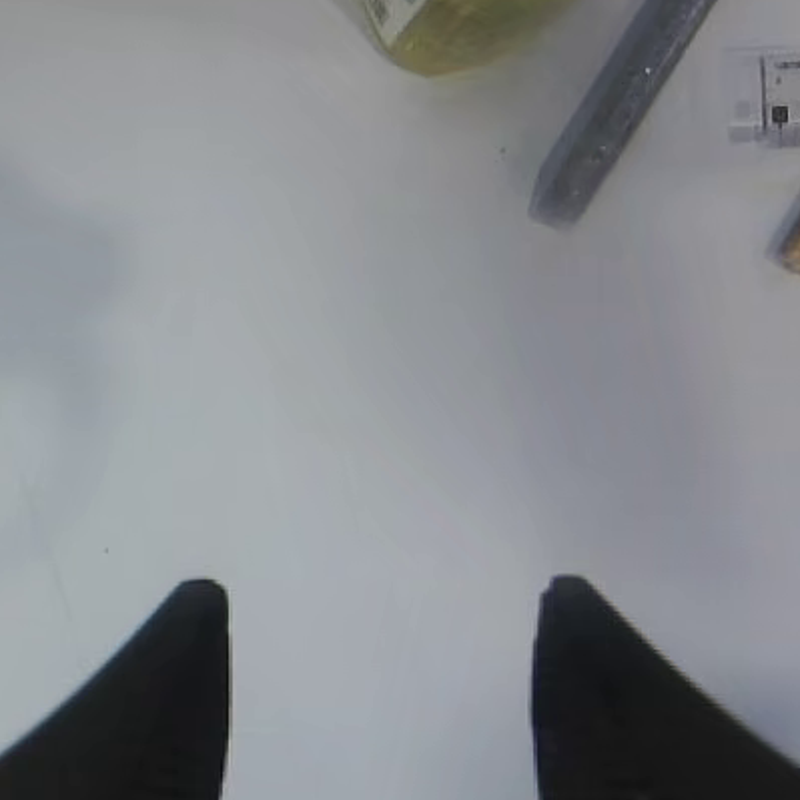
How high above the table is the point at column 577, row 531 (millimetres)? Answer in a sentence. It's 0 mm up.
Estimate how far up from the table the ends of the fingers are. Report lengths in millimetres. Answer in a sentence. The drop is 188 mm.
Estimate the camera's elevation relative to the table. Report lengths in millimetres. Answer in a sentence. It's 305 mm up.
